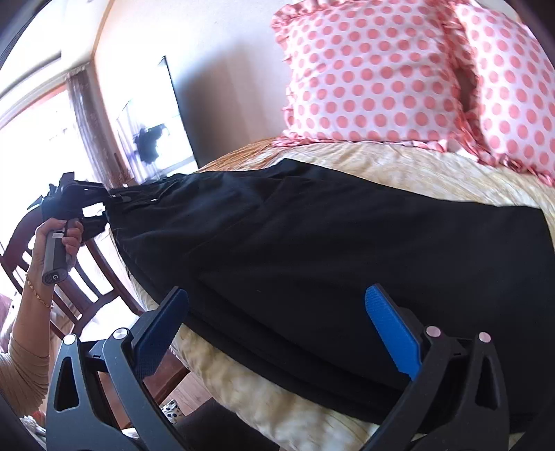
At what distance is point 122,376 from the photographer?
0.039 m

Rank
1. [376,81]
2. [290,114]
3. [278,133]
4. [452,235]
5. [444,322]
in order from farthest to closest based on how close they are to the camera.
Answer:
[278,133] > [290,114] > [376,81] > [452,235] > [444,322]

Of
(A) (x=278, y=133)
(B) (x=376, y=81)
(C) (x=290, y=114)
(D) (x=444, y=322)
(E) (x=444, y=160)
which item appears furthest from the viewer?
(A) (x=278, y=133)

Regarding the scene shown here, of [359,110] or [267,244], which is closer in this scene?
[267,244]

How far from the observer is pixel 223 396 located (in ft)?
0.319

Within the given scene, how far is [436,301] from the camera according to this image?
100mm

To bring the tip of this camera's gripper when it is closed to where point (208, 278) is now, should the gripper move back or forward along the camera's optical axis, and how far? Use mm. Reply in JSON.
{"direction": "forward", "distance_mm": 39}

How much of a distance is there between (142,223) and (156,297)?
163 millimetres

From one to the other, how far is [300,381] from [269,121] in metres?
0.770

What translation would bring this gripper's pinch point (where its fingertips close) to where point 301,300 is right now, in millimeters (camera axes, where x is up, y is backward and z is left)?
(-12, -4, -15)

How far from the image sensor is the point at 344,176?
0.251 meters

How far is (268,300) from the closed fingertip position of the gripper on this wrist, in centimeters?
1.9

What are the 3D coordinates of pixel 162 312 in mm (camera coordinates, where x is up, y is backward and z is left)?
(-38, -81, 51)

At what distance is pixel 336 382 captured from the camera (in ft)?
0.274

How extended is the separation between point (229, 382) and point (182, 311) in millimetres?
55

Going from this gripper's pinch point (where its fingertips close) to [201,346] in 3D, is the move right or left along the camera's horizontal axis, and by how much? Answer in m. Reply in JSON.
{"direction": "left", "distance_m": 0.054}

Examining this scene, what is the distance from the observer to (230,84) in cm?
70.4

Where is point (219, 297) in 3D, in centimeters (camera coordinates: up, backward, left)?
(-5.3, -14.9, 4.2)

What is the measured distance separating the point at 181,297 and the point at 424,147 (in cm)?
44.4

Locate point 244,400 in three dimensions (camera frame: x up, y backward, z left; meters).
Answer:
(-0.098, -0.091, 0.019)

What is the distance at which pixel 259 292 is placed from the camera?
0.483ft

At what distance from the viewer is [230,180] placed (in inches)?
12.76

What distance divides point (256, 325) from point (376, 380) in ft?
0.259

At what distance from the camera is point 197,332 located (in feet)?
0.425

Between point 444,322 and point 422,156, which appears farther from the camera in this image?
point 422,156

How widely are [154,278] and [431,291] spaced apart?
230 mm

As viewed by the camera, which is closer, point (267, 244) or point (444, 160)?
point (267, 244)
